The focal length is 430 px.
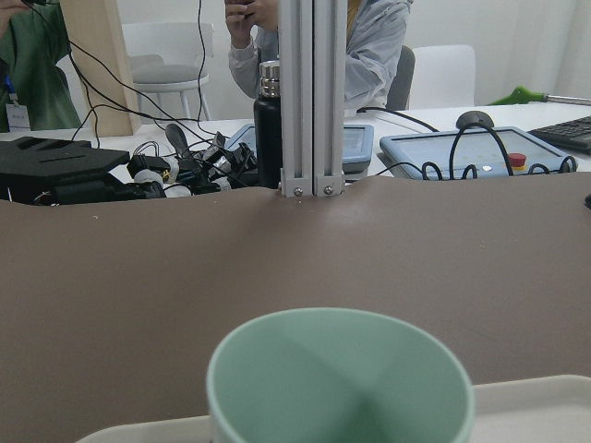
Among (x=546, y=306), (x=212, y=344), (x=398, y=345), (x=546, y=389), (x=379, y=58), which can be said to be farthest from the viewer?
(x=379, y=58)

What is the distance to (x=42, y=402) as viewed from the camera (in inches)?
9.71

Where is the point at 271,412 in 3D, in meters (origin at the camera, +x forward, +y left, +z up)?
(0.167, 0.009, -0.073)

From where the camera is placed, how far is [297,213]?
439 millimetres

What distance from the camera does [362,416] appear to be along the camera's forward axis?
0.171 meters

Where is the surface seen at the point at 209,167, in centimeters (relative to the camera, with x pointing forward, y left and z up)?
(74.7, 15.1, 9.8)

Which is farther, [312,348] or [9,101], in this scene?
[9,101]

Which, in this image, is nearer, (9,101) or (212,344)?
(212,344)

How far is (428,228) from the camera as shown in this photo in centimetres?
40.8

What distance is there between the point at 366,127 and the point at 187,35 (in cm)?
157.7

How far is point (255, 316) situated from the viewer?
0.306m

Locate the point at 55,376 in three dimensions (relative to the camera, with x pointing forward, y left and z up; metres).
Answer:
(0.263, 0.148, -0.094)

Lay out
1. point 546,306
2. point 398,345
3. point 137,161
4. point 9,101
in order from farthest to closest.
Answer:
point 9,101 > point 137,161 > point 546,306 > point 398,345

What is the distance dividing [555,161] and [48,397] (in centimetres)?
77.5

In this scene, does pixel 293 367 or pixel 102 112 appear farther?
pixel 102 112

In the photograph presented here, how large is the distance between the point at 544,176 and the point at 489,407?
0.368 meters

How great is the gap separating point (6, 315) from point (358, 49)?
105.2 centimetres

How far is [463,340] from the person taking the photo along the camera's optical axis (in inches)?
11.10

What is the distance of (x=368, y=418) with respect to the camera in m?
0.169

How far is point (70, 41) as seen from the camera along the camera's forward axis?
36.68 inches

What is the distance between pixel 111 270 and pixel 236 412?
0.251 meters

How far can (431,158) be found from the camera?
77.2 cm

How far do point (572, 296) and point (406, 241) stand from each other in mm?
132
